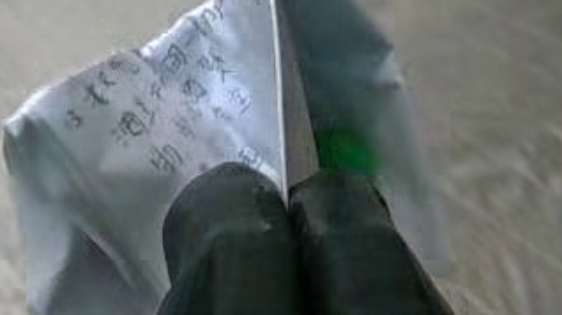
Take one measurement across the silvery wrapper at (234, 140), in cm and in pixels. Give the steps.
Actual span ~ 7.5 cm
Edge pixels: (23, 232), (398, 70)
Span in the image = sqrt((398 - 23)**2 + (232 - 70)**2) = 408 px
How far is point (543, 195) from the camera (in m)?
0.698
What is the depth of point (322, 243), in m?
0.080
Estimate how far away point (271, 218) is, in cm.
8.6
